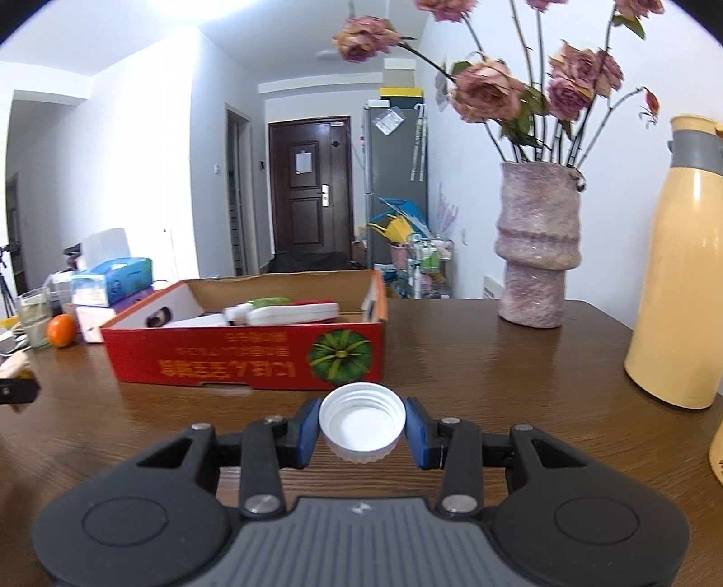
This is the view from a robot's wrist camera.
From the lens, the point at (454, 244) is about 1.95 m away.
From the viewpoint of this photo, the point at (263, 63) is 2.91 m away.
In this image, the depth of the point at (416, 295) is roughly 2.02 m.
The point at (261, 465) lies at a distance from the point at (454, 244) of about 2.03 m.
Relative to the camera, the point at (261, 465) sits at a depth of 0.07 m.
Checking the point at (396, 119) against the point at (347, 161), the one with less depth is the point at (396, 119).
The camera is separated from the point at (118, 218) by 2.36 m.
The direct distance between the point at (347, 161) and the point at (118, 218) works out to 3.03 m.
